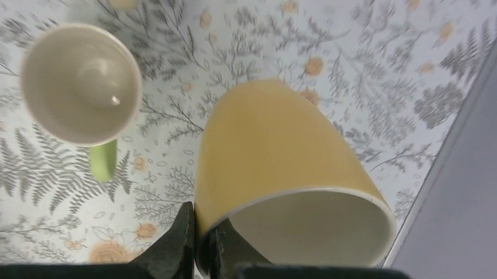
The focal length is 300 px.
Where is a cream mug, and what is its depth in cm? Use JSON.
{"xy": [81, 80], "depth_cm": 29.0}
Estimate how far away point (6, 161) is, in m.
0.30
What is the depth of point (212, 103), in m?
0.32
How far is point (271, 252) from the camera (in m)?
0.16
